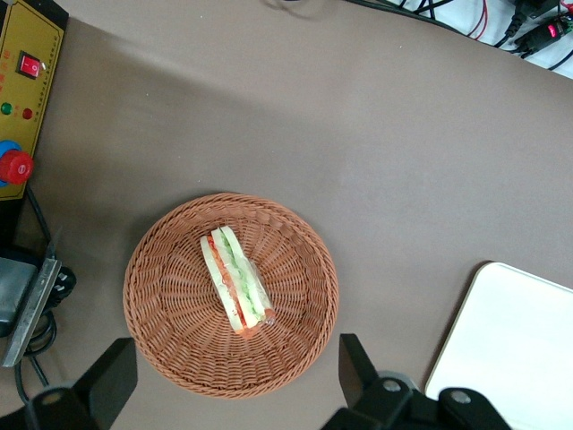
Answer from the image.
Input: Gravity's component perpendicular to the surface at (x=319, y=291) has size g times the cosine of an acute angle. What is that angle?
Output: Around 62°.
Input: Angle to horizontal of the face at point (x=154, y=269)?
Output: Around 56°.
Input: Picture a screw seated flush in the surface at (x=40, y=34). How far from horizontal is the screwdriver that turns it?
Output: Around 3°.
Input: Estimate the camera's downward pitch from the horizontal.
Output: Around 83°.
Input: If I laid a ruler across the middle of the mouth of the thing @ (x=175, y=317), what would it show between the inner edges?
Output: Around 0.28 m.
